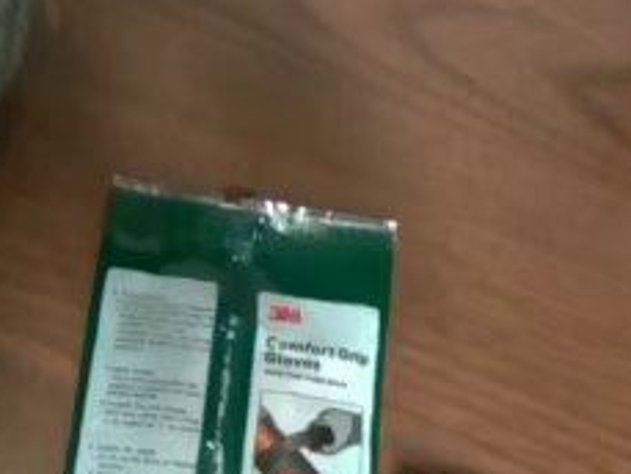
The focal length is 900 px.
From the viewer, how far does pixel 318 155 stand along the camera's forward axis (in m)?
0.468

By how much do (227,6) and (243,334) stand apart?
7.21 inches

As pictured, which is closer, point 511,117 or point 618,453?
point 618,453

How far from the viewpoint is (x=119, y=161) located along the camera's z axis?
0.438m

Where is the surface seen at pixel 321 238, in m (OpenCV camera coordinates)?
(0.003, 0.000, 0.447)

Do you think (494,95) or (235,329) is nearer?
(235,329)

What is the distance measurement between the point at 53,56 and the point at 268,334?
176 millimetres

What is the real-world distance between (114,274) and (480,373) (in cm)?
18.7

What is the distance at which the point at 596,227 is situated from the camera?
0.500 meters

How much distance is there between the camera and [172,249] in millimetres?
425

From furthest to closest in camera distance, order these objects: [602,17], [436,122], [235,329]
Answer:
[602,17]
[436,122]
[235,329]

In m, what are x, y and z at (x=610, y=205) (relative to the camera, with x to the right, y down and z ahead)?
(0.169, -0.018, 0.507)

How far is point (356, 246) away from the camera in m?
0.451

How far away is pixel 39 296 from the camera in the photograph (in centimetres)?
40.7

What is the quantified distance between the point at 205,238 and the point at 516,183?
179 millimetres

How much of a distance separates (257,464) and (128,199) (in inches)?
5.45

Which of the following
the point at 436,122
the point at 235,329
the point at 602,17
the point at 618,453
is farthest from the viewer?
the point at 602,17

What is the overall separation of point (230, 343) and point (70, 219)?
9.5cm

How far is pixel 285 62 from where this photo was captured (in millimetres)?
482

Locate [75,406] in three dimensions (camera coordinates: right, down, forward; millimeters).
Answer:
(-104, 74, 395)

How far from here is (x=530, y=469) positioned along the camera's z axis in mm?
441

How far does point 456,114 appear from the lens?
0.499 m
